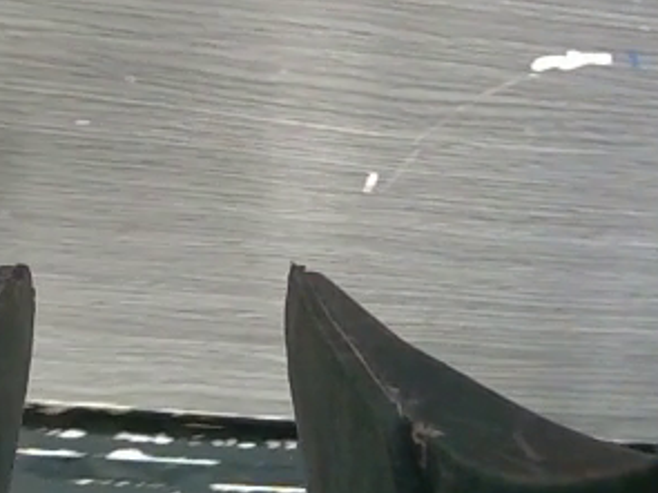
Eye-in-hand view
For this photo, is pixel column 469, row 413 or pixel column 482, row 146 closer to the camera?

Looks like pixel column 469, row 413.

What's the 3D distance pixel column 39, row 217 to pixel column 641, row 418? (in m)

Best guess: 0.258 m.

What distance is pixel column 641, row 418 from the camera at? (in m)

The depth is 0.392 m.

Estimate the camera's range to pixel column 39, row 217. (in m)

Approximately 0.308 m.

Guess how far pixel column 99, row 25 is from the lens. (in m)

That's 0.302 m.

Find the distance between pixel column 527, row 119 and the camera. (in m)

I'd say 0.354 m.

Looking at this photo, what's the depth of pixel column 583, row 340? (in m)

0.378 m from the camera.

